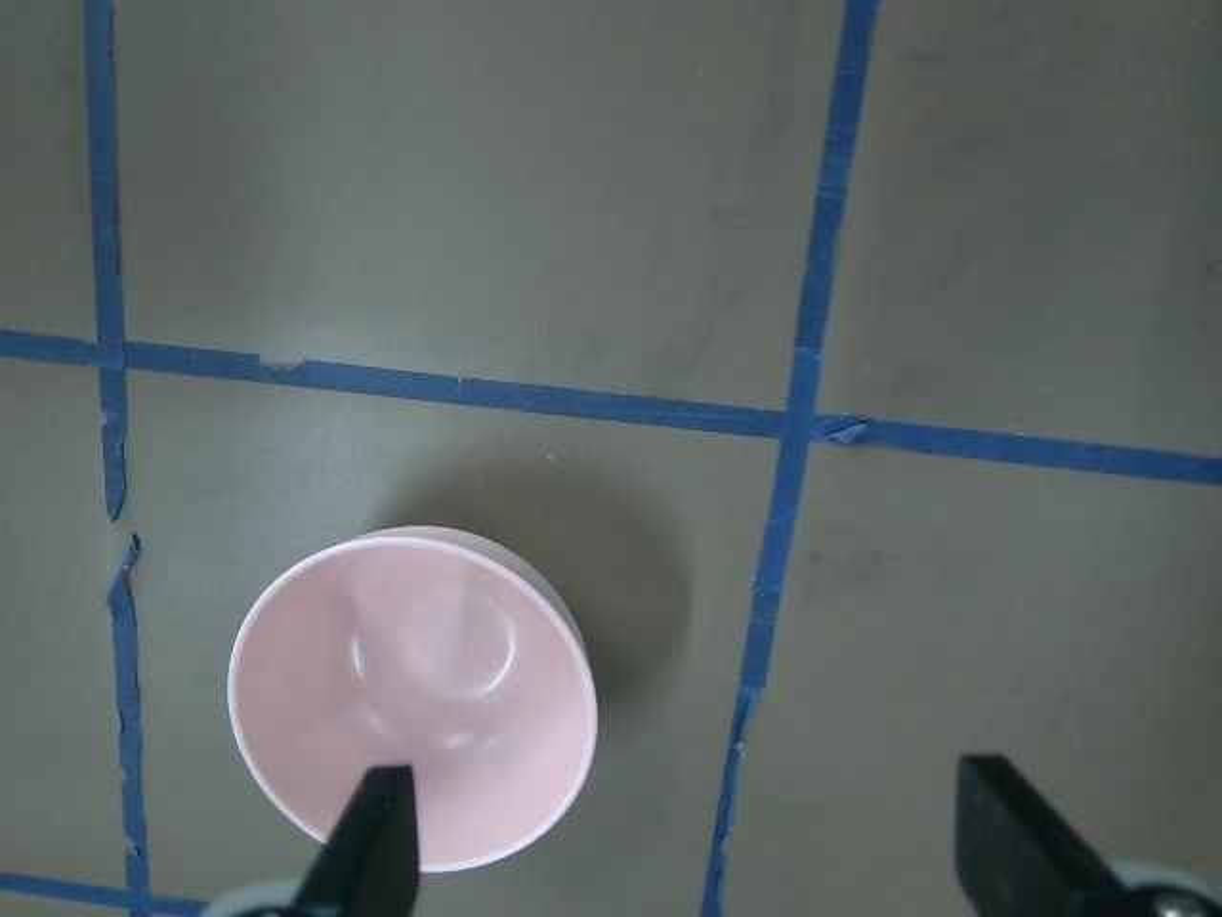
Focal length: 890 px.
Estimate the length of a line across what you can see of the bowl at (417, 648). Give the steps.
Actual size ≈ 11.7 cm
Edges: (239, 746), (587, 659)
Size in the image = √((587 - 239)² + (746 - 659)²) = 359 px
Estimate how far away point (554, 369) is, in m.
0.30
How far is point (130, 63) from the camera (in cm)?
28.8
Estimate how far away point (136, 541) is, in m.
0.33
